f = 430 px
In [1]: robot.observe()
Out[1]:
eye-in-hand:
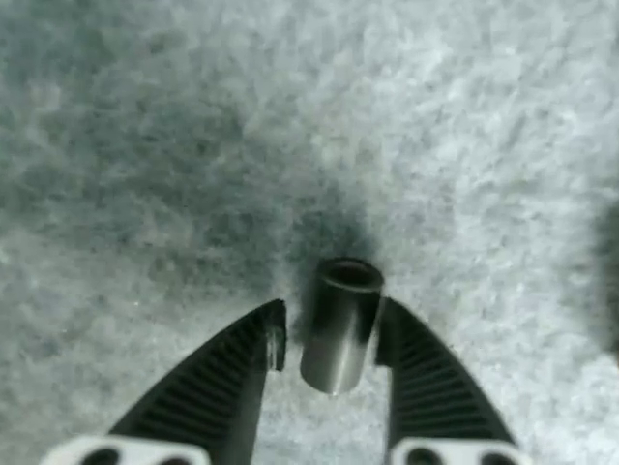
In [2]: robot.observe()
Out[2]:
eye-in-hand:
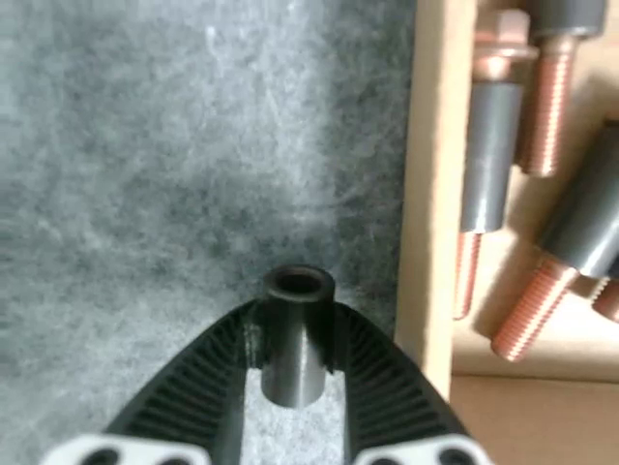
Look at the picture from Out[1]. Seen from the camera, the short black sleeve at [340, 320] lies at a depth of 4.3 inches.
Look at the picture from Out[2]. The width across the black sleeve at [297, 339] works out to 0.7 inches.
